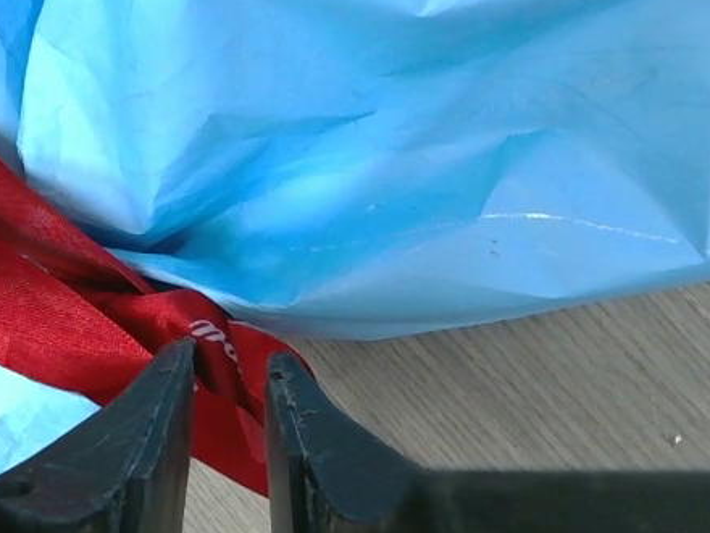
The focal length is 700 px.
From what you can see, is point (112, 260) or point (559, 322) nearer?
point (112, 260)

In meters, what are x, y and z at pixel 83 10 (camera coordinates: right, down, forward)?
(-0.055, -0.052, 0.134)

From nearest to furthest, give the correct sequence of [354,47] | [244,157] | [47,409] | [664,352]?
[354,47]
[244,157]
[47,409]
[664,352]

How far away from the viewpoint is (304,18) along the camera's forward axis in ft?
0.378

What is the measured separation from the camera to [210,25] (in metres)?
0.116

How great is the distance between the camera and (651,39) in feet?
0.397

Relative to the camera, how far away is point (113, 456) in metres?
0.081

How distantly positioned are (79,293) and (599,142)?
0.110m

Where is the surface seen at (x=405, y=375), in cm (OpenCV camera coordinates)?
(1.5, 3.3, 21.7)

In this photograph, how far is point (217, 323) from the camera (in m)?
0.150

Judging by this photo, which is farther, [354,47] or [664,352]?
[664,352]

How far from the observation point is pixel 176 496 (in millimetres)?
108

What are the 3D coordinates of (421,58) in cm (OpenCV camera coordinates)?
(1.1, -3.6, 12.4)

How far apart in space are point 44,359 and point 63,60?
6.6cm

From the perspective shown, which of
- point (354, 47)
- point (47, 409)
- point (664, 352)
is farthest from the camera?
point (664, 352)

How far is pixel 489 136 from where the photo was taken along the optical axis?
0.136m

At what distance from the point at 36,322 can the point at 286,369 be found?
0.064 m

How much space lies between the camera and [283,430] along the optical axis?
0.096 meters

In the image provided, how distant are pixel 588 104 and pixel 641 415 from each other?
0.368 feet

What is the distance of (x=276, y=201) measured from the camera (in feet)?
0.495

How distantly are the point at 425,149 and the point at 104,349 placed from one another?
0.264 ft

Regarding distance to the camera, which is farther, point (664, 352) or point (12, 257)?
point (664, 352)

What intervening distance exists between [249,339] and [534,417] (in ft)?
0.332
